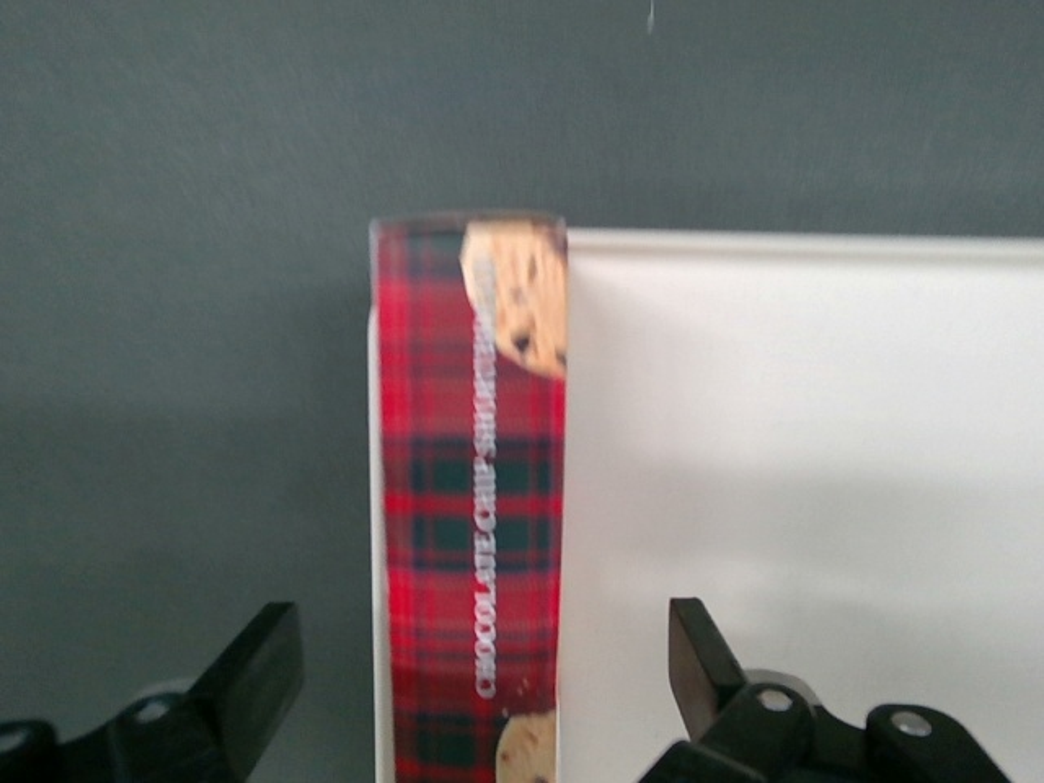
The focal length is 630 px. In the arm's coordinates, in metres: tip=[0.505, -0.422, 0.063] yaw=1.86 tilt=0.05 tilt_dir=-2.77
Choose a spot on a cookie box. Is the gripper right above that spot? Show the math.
Cookie box: pixel (470, 490)
Spot straight below the gripper: (479, 602)
Gap right in the picture ≈ 0.001 m
Gap up in the picture ≈ 0.035 m
Picture right, in the arm's axes = (cos(yaw), sin(yaw)) = (cos(1.86), sin(1.86)) = (-0.285, 0.958)
Picture up, in the arm's axes = (-sin(yaw), cos(yaw)) = (-0.958, -0.285)
Move = gap right × picture right + gap up × picture up = 0.001 × (-0.285, 0.958) + 0.035 × (-0.958, -0.285) = (-0.034, -0.009) m
Target = tip + move = (0.505, -0.422) + (-0.034, -0.009) = (0.471, -0.431) m
Distance to move = √((-0.034)² + (-0.009)²) = 0.035 m
Lined up (within 0.02 m)? 0.035 ≥ 0.02, so no
